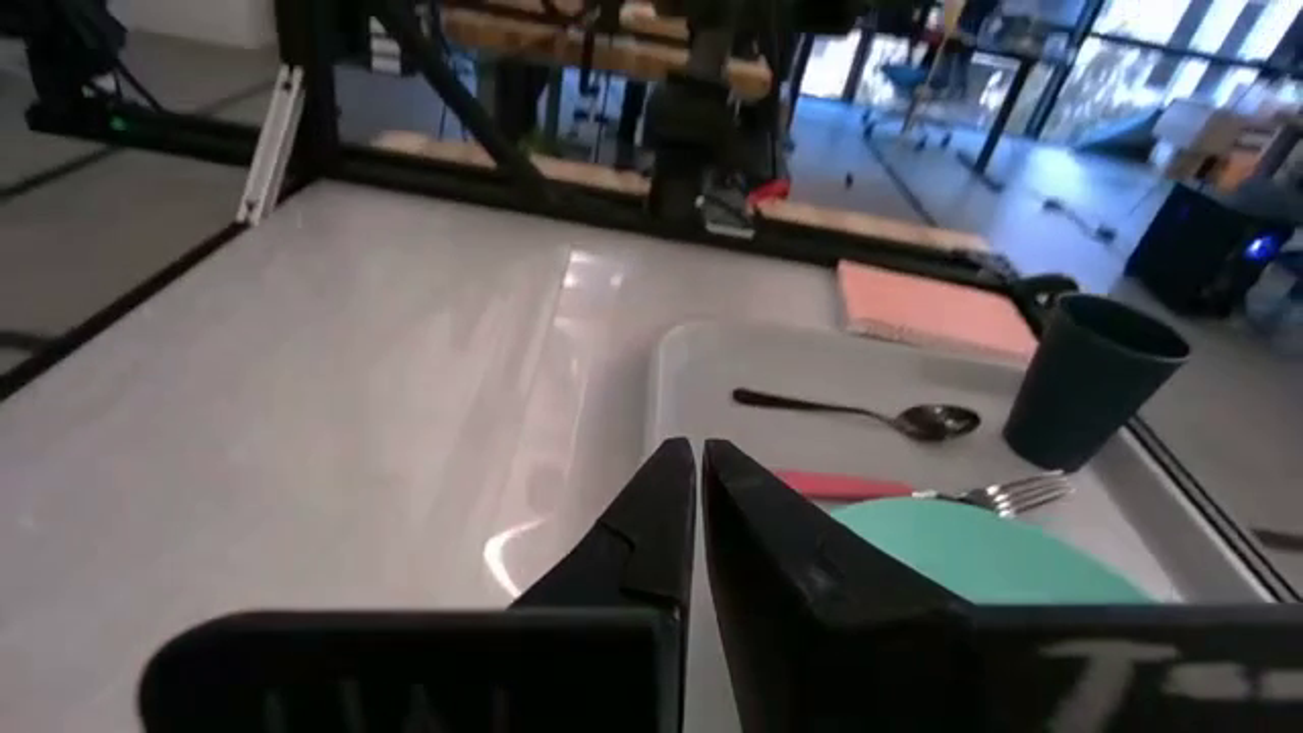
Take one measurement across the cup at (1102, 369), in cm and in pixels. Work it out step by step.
Physical size ≈ 11.8 cm
Edge pixels: (1060, 469), (1129, 308)
Size in pixels = √((1129 − 1060)² + (469 − 308)²) = 175 px
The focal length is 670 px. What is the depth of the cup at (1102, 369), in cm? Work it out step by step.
Distance from the camera = focal length × physical size / size in pixels = 670 × 11.8 / 175 = 45.2 cm
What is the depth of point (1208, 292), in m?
2.81
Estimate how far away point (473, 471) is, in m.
0.38
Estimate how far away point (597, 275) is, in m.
0.59
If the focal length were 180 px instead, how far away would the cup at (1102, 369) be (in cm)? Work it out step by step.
Distance from the camera = focal length × physical size / size in pixels = 180 × 11.8 / 175 = 12.1 cm
